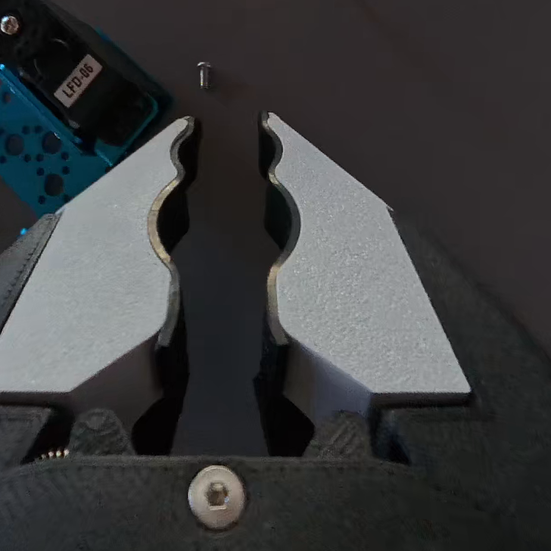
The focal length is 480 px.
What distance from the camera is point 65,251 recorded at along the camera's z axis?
0.277 feet

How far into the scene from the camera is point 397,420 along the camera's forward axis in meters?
0.07

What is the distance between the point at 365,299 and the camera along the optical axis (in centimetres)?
8.1

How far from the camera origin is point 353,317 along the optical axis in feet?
0.26

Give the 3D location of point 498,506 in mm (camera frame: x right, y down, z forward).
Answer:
(24, 24, 63)

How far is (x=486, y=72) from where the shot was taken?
0.545 feet

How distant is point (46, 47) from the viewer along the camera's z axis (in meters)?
0.12

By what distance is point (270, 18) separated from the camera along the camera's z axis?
16.7 cm

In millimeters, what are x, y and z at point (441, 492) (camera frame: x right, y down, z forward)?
(17, 21, 59)

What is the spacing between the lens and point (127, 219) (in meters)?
0.09

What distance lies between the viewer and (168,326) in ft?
0.25
